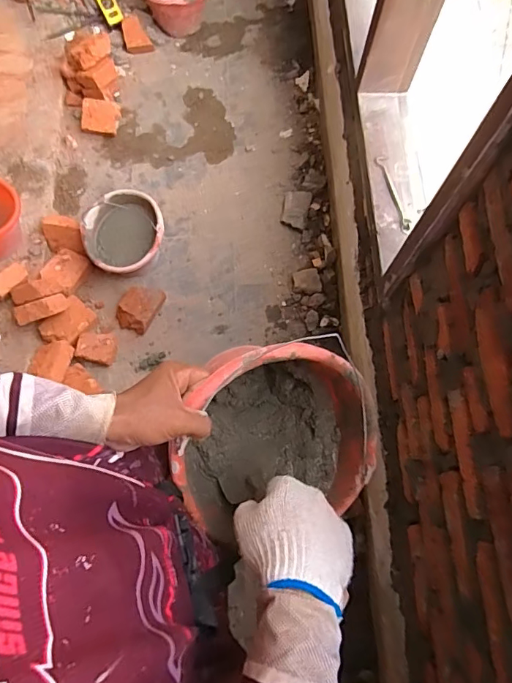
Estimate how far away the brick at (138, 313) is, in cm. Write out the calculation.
Endpoints: (158, 289), (136, 333)
Physical size ~ 15.1 cm
Size in pixels = sqrt((158 - 136)**2 + (333 - 289)**2) = 49 px
Focal length ~ 470 px
Distance = focal length * physical size / size in pixels = 470 * 15.1 / 49 = 144.8 cm
